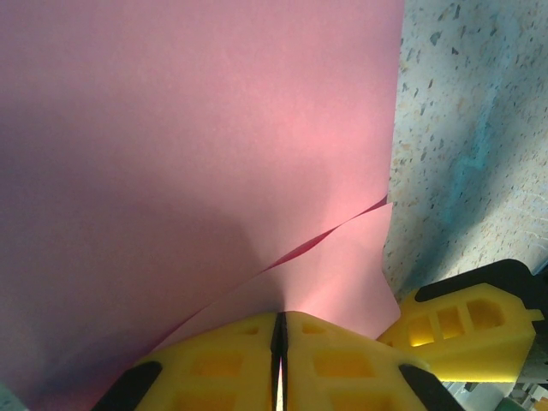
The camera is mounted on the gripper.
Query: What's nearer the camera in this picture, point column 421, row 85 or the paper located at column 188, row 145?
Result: The paper located at column 188, row 145
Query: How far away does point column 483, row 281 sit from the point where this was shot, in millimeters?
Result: 120 mm
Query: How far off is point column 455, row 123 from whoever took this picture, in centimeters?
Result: 11.0 cm
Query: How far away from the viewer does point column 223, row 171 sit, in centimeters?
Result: 6.2 cm
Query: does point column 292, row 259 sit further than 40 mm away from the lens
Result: Yes
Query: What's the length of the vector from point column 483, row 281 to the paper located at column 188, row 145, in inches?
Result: 4.6 in
